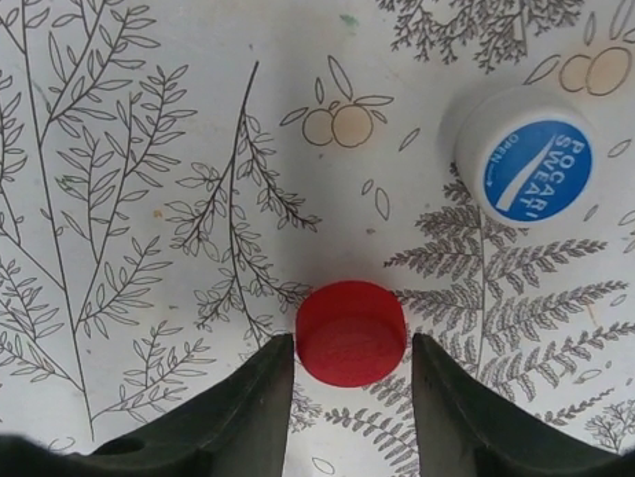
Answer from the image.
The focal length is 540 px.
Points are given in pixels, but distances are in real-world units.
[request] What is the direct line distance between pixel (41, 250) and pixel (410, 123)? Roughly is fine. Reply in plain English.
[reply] 10 centimeters or so.
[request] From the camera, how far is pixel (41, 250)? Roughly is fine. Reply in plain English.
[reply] I'd say 14 centimeters.
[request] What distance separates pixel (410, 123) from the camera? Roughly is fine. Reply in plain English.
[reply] I'd estimate 13 centimeters.
